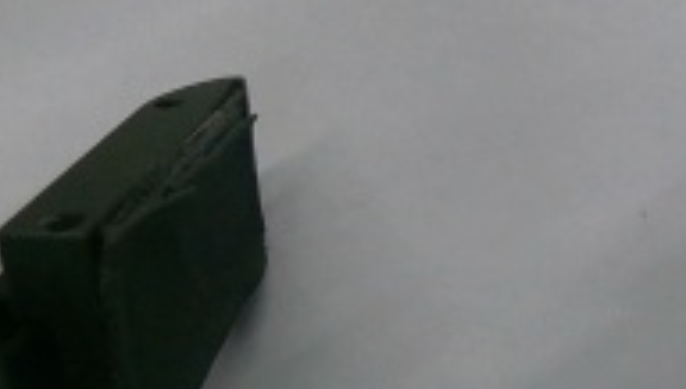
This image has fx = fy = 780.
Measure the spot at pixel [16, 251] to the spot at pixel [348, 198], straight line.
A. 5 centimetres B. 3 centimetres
A
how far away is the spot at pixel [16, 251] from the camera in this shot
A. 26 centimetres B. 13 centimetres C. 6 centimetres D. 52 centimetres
C
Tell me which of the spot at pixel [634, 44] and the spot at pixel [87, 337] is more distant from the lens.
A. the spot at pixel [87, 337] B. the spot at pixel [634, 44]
B
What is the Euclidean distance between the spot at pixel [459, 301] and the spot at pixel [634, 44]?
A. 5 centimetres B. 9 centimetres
A
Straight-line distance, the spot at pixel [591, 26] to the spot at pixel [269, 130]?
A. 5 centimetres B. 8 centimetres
A
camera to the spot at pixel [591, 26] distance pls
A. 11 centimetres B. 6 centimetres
A
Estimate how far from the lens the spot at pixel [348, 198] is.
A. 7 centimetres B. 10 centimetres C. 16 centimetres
B
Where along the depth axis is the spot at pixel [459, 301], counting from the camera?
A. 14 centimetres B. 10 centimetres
B
